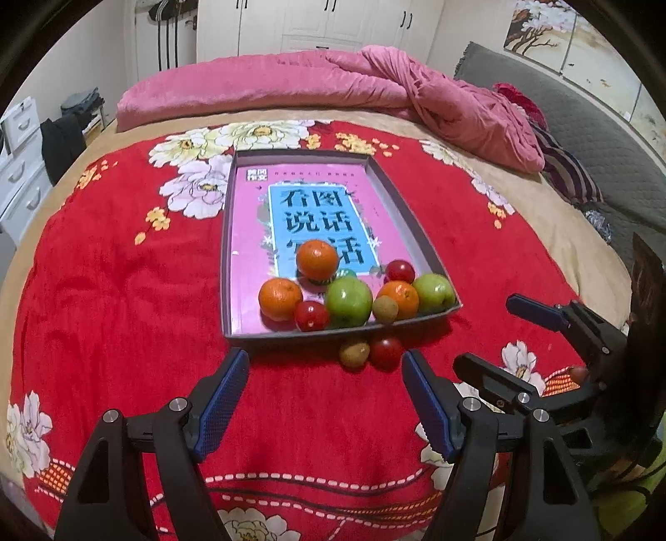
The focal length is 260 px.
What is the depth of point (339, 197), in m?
0.356
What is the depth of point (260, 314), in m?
0.229
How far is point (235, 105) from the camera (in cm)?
54.2
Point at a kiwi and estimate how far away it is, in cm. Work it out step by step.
Location: (354, 354)
Edge pixels: (339, 356), (368, 356)
Apparent size = 368 - 339 = 29 px
Physical size: about 2.5 cm
Depth = focal length * physical size / apparent size = 260 * 2.5 / 29 = 22.4 cm
